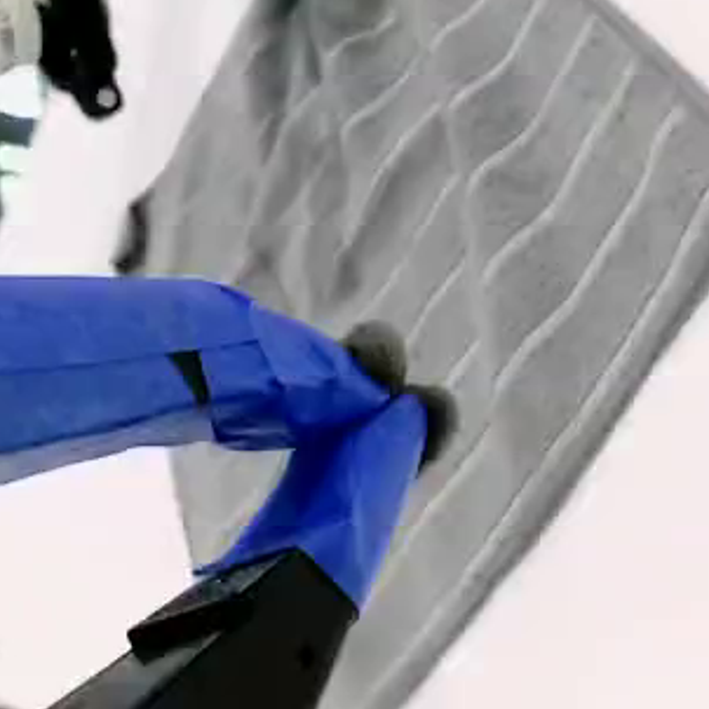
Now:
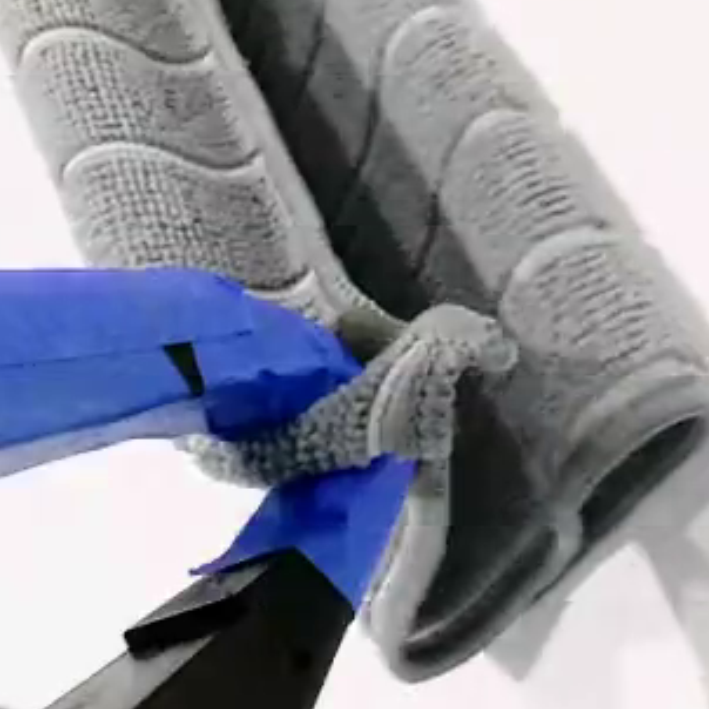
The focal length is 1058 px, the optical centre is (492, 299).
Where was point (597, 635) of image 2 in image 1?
out of view
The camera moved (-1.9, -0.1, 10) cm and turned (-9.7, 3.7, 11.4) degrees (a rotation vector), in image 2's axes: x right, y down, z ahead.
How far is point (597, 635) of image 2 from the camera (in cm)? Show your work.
Same point in image 1: out of view, so can't triangulate
Depth ≈ 18.2 cm
